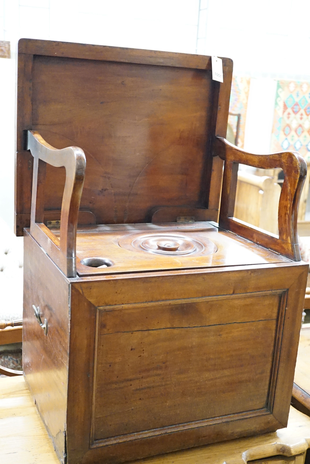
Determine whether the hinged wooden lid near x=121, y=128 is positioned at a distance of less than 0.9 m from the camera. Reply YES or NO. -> NO
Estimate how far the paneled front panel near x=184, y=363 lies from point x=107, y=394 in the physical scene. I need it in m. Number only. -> 0.2
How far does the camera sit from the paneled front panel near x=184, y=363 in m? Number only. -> 1.9
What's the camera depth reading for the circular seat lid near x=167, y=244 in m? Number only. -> 2.0
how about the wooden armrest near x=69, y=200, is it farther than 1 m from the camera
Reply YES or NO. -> YES
